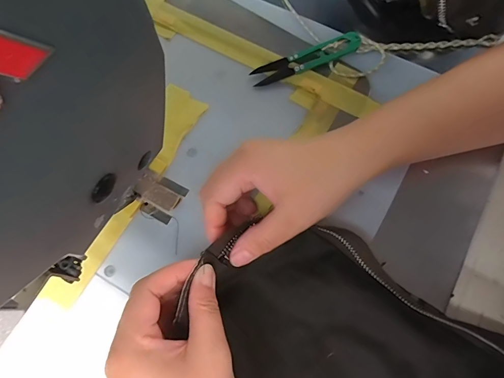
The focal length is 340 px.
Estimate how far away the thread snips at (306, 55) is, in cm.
31.8
